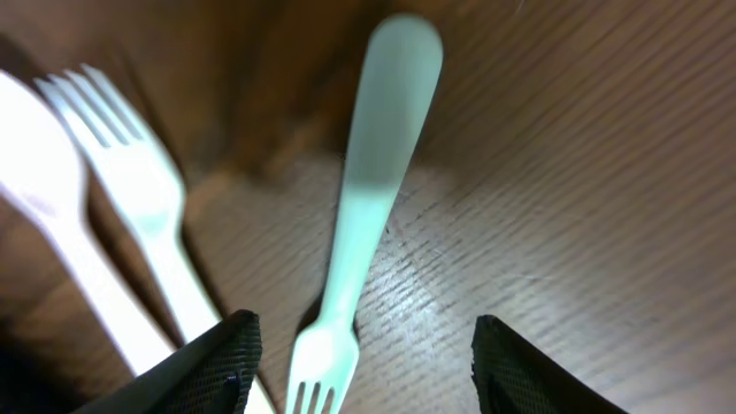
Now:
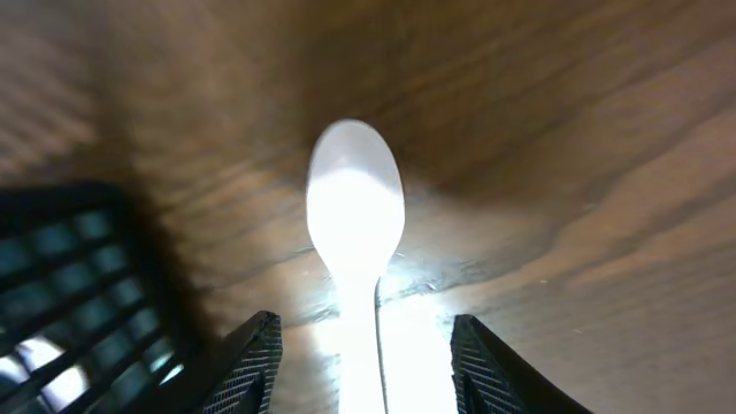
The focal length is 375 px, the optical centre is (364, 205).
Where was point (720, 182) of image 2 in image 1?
[358, 17]
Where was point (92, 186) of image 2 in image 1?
out of view
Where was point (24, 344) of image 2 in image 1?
out of view
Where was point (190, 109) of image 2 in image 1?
out of view
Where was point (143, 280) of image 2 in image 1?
out of view
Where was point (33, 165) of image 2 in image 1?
out of view
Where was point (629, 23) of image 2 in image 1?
out of view
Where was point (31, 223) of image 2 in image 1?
out of view
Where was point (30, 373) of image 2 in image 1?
out of view
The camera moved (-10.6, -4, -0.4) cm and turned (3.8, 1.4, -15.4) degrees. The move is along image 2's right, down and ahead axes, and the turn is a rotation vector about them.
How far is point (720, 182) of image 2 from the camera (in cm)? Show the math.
Match in image 1: (358, 17)
Lens distortion: small
Corrected for the turn = (358, 17) rotated by (-3.8, -1.4, 15.4) degrees = (395, 51)
Shift in x = 395 − 720 = -325 px
Pixels from centre = 395 − 364 = 31 px
Depth = (focal length × move right − pixels from centre × move ahead) ÷ shift = (375 × (-10.6) − 31 × (-0.4)) ÷ (-325) = (-3975 − (-12.4)) ÷ (-325) = -3962.6 ÷ (-325) = 12.2 cm
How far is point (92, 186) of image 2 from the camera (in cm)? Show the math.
Match in image 1: out of view, so can't triangulate
Estimated depth ≈ 12.9 cm
